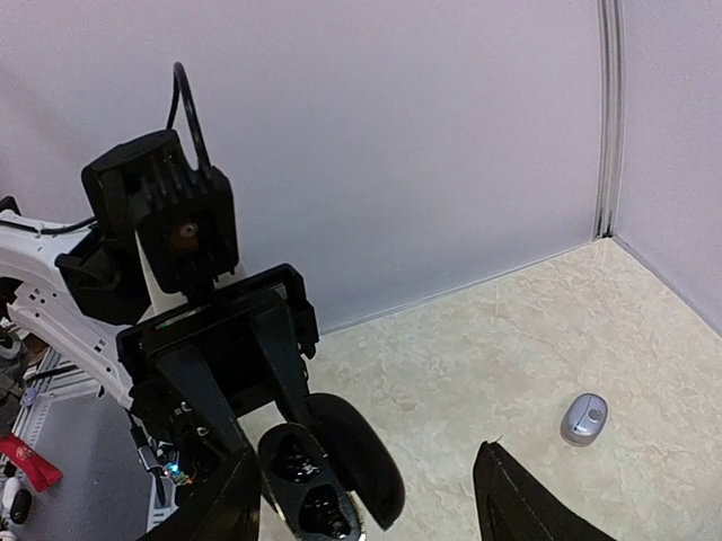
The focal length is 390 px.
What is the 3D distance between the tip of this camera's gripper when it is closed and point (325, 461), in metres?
0.025

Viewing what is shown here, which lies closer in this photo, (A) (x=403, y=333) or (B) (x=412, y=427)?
(B) (x=412, y=427)

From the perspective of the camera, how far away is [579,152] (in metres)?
0.576

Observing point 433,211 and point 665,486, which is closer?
point 665,486

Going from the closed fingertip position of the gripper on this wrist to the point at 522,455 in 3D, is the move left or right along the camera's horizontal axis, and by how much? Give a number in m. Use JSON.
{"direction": "right", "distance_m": 0.178}

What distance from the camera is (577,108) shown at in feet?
1.737

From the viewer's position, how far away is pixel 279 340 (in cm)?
16.2

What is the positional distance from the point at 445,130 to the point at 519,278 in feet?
0.896

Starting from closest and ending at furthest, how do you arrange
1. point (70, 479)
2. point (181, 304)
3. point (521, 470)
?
1. point (521, 470)
2. point (181, 304)
3. point (70, 479)

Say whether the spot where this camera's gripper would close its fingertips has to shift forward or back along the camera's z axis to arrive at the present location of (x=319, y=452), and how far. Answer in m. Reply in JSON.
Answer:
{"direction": "forward", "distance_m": 0.022}

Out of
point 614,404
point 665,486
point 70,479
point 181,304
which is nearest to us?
point 181,304

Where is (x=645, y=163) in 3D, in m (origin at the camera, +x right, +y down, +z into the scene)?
(0.468, -0.173, 0.502)

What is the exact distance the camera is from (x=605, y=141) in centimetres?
56.5

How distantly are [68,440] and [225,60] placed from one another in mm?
680

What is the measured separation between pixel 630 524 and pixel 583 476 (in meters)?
0.080

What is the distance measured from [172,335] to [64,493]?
57.6 centimetres

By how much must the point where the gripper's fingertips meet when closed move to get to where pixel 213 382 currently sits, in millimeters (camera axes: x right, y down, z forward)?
(-62, -6, 51)

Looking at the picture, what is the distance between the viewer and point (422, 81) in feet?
1.541

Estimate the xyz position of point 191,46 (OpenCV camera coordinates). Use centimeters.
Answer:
(-21.2, -27.5, 38.9)

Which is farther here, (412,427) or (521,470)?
(412,427)

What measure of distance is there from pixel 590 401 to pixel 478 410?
0.138 m

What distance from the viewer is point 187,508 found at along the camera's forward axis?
61 millimetres

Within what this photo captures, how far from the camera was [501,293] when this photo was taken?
0.590m

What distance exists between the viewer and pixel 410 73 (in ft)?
1.515

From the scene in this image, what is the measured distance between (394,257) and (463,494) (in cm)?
37.2

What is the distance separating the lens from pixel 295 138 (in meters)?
0.481

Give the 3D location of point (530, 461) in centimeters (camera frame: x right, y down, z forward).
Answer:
(18.7, 21.5, 36.3)
